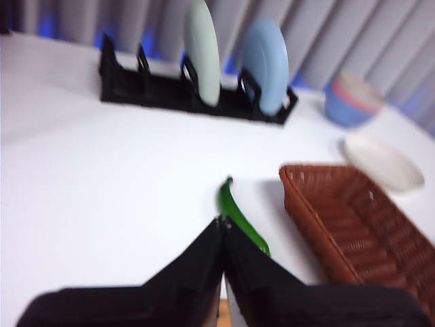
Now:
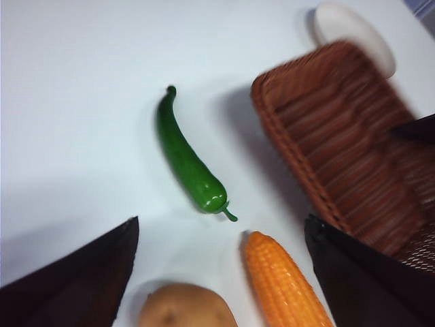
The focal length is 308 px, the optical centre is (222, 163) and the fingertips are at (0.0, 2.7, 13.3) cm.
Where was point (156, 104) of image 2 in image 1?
[219, 187]
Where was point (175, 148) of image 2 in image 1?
[230, 213]
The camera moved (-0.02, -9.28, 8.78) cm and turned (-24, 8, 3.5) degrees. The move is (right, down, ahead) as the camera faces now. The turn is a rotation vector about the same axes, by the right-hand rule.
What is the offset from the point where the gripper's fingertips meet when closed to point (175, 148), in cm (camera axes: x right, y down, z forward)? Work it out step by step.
Match in image 1: (230, 213)
Lens distortion: small
Corrected for the turn = (230, 213) rotated by (24, -8, -3.5) degrees = (185, 82)
Parallax in y = 82 - 148 = -66 px
Pixels from centre = 82 - 163 = -81 px
Depth = (focal length * move down - pixels from centre * move ahead) / parallax = (308 * (-9.28) - (-81) * 8.78) / (-66) = (-2858.24 - (-711.18)) / (-66) = -2147.06 / (-66) = 32.5 cm
Right of the camera = (x - centre x) * depth / focal length = (175 - 222) * 32.5 / 308 = -5.0 cm
Down from the camera = (y - centre y) * depth / focal length = (148 - 163) * 32.5 / 308 = -1.6 cm
Offset = (right, down, depth) - fingertips = (-5.0, -1.6, 32.5) - (0.0, 2.7, 13.3) = (-5.0, -4.3, 19.2) cm
Between the fingers? no
